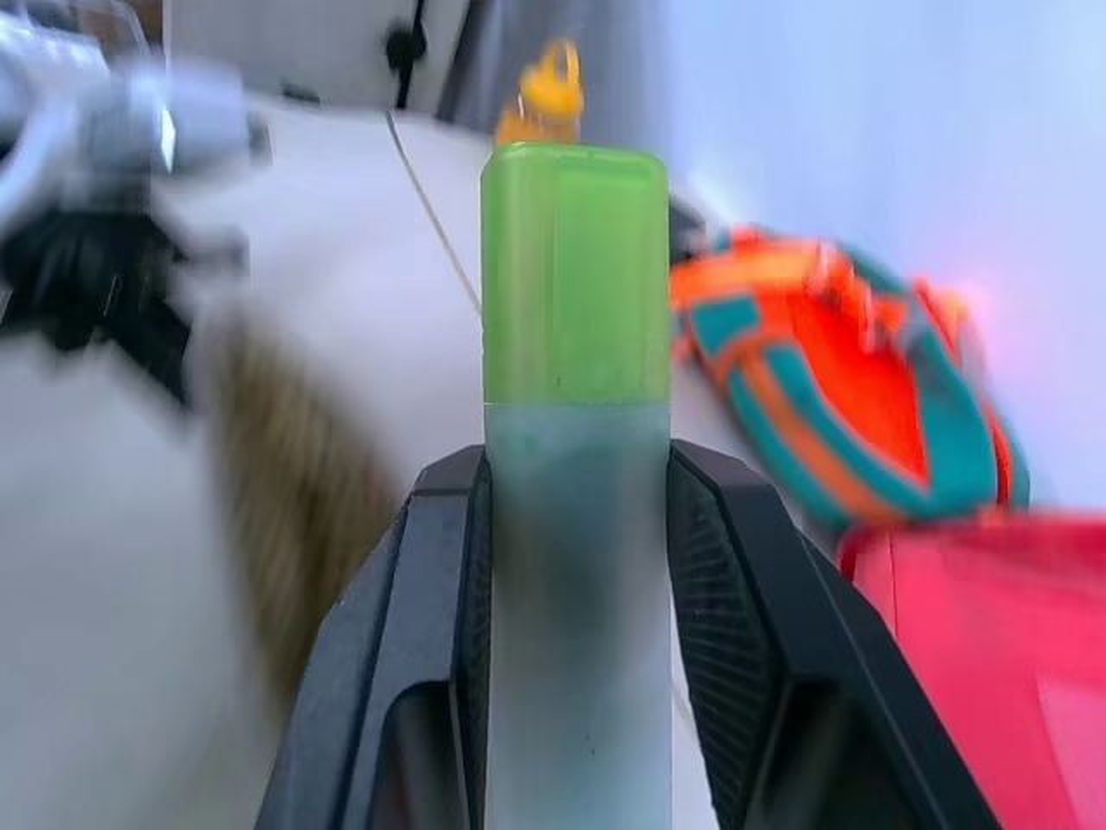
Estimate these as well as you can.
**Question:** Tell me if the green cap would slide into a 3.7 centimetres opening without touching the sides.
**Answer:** yes

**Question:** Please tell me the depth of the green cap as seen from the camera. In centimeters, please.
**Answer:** 9 centimetres

